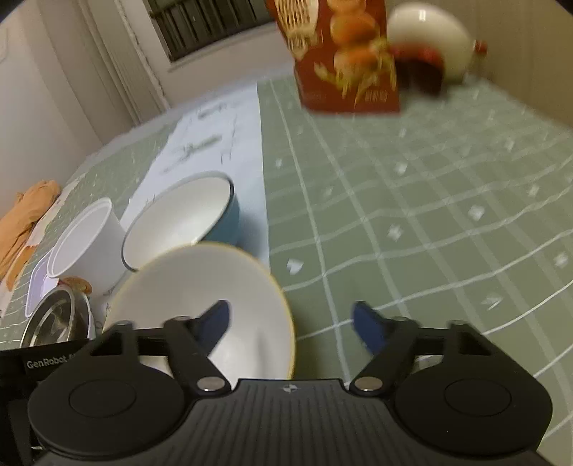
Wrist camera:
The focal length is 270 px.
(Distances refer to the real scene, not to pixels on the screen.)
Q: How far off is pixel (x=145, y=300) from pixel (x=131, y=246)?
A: about 4.3 in
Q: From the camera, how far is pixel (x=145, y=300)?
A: about 6.8 in
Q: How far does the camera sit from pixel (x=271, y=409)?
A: about 1.9 in
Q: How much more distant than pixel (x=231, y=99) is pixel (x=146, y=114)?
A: about 42.0 in
